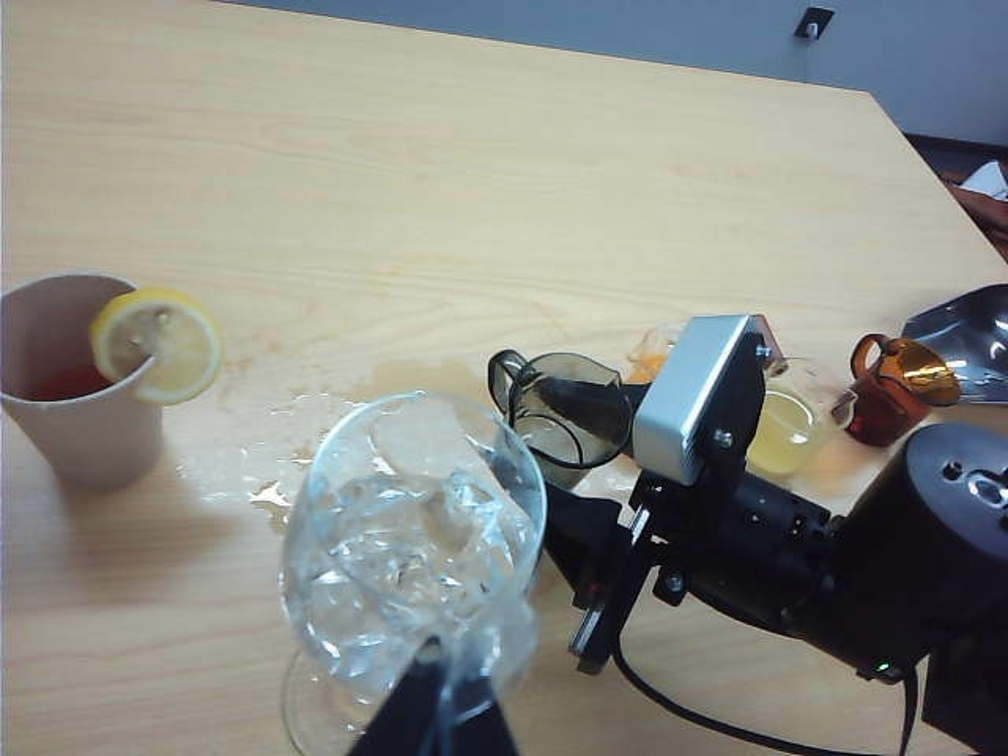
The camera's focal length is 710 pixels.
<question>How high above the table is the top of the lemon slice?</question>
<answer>about 10.7 cm</answer>
